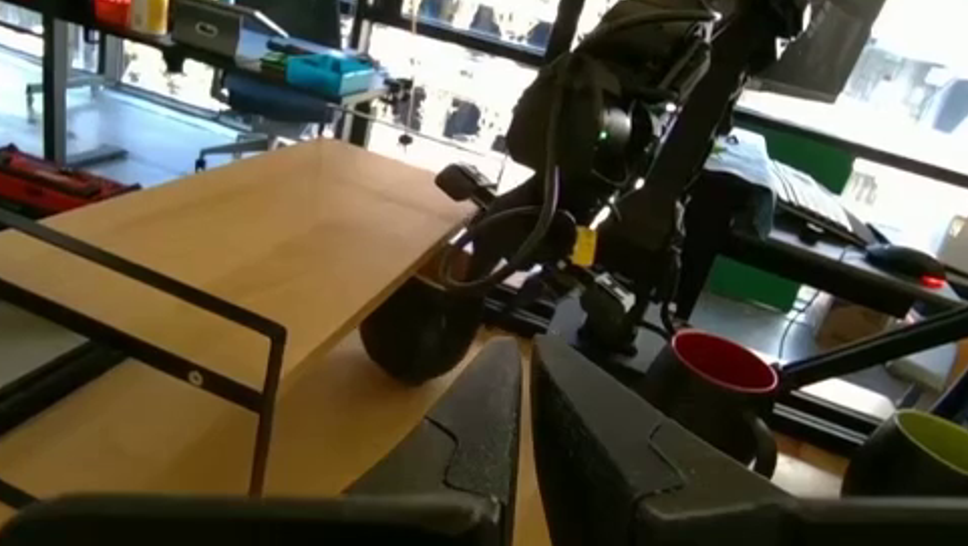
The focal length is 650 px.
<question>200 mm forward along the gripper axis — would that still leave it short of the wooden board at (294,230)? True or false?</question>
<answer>True</answer>
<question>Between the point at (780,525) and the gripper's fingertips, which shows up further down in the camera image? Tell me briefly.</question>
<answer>The point at (780,525) is further down in the camera image.</answer>
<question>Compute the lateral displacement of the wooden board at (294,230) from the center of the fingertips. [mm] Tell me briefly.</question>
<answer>Close to 127 mm to the left.</answer>
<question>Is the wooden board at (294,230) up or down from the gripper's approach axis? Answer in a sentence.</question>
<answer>It's down in the gripper's frame.</answer>
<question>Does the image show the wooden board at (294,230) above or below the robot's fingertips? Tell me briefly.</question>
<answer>The wooden board at (294,230) appears above the robot's fingertips in the image.</answer>
